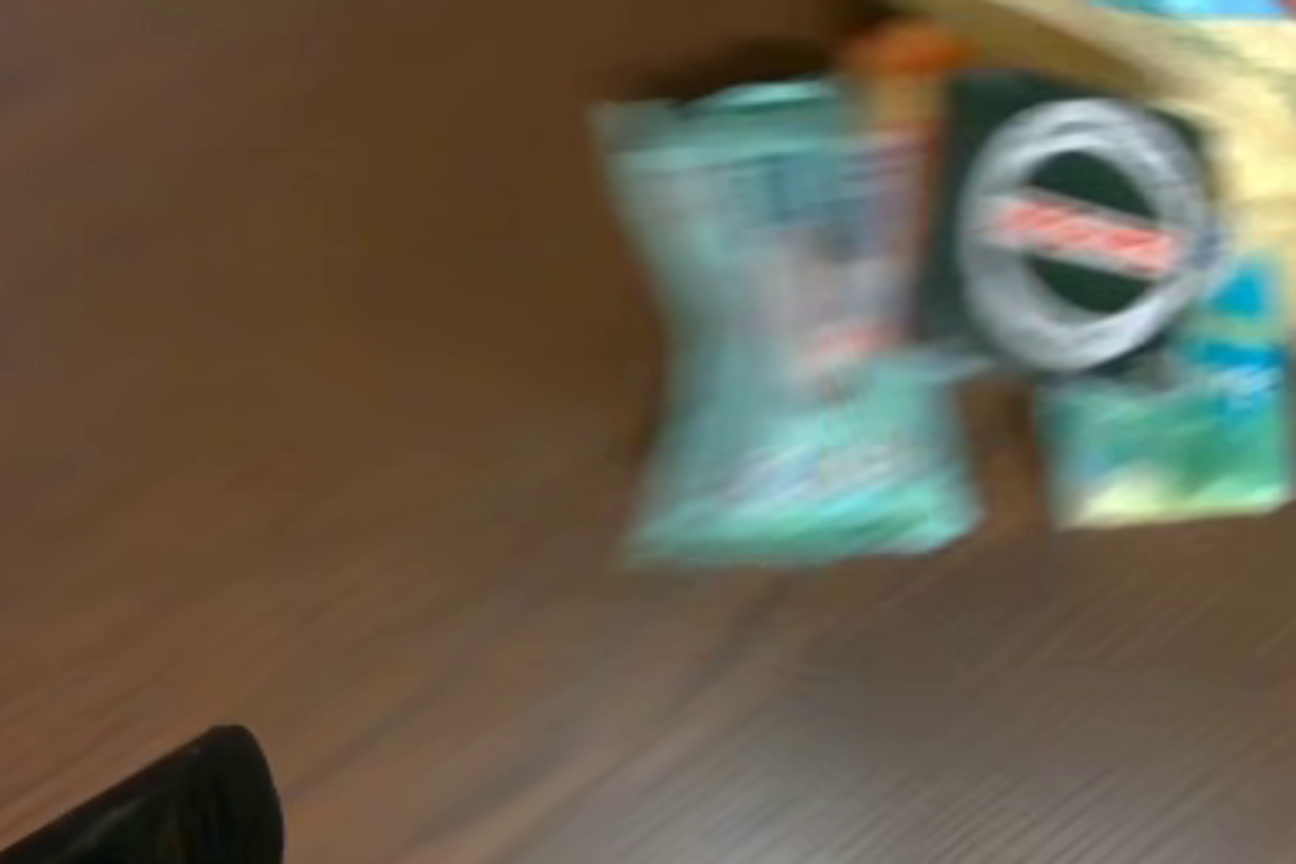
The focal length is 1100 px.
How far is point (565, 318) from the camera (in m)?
0.296
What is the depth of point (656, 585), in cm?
30.0
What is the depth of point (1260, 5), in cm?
23.7
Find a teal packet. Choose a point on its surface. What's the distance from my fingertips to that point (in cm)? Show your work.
Where the fingertips would meet: at (808, 802), depth ≈ 9.5 cm
Teal packet: at (808, 470), depth ≈ 26.9 cm
Forward = object depth - fingertip depth = 26.9 - 9.5 = 17.4 cm
Right of the fingertips ≈ 0.0 cm
Down from the fingertips ≈ -1.8 cm
Straight-line distance = sqrt(forward^2 + right^2 + down^2) = sqrt(17.4^2 + 0.0^2 + (-1.8)^2) = 17.5 cm
